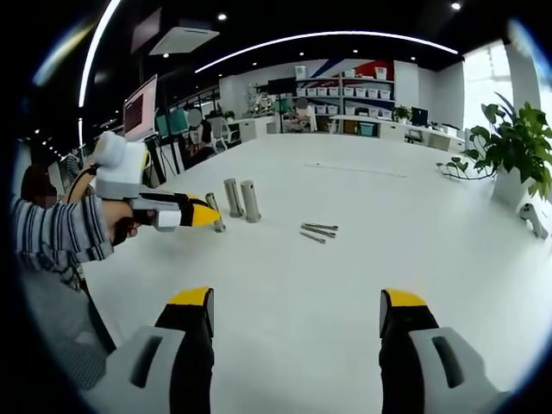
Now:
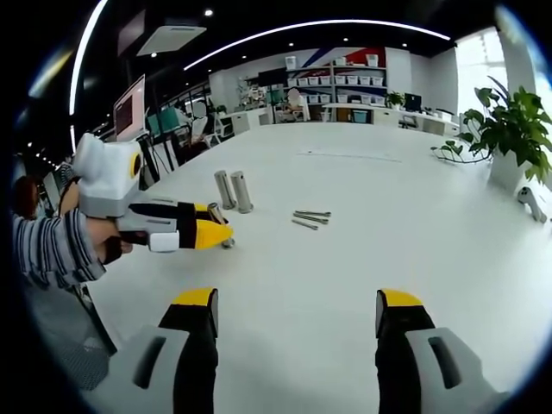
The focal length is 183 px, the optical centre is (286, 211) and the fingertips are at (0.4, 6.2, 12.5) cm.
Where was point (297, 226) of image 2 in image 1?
[304, 238]
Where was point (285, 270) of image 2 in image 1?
[291, 281]
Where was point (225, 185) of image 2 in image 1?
[234, 193]
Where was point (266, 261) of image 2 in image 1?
[271, 271]
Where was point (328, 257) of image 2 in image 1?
[334, 270]
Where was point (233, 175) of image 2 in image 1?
[242, 184]
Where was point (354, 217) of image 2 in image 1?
[361, 231]
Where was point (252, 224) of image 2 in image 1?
[259, 234]
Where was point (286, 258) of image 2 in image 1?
[293, 269]
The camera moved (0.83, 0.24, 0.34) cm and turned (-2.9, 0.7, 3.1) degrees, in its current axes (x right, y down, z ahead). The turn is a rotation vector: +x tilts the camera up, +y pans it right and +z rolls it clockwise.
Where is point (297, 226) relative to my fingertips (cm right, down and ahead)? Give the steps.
In image 1: (304, 238)
Lens distortion: small
Corrected for the turn = (304, 238) rotated by (2.9, -0.7, -3.1) degrees = (303, 228)
Parallax in x = 303 - 297 = 6 px, too small to triangulate
Depth ≈ 24.7 cm
Right of the camera = (x - centre x) · depth / focal length = (297 - 286) · 24.7 / 183 = 1.5 cm
Down from the camera = (y - centre y) · depth / focal length = (226 - 211) · 24.7 / 183 = 2.0 cm
From the fingertips = (right, down, depth) - fingertips = (1.5, 2.0, 24.7) - (0.4, 6.2, 12.5) = (1.1, -4.2, 12.2) cm
Between the fingers? no
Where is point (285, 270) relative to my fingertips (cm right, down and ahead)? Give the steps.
In image 1: (291, 281)
Lens distortion: small
Corrected for the turn = (291, 281) rotated by (2.9, -0.7, -3.1) degrees = (292, 270)
Parallax in x = 292 - 285 = 7 px, too small to triangulate
Depth ≈ 18.8 cm
Right of the camera ≈ -0.1 cm
Down from the camera ≈ 6.3 cm
From the fingertips = (right, down, depth) - fingertips = (-0.1, 6.3, 18.8) - (0.4, 6.2, 12.5) = (-0.5, 0.1, 6.3) cm
Between the fingers? no
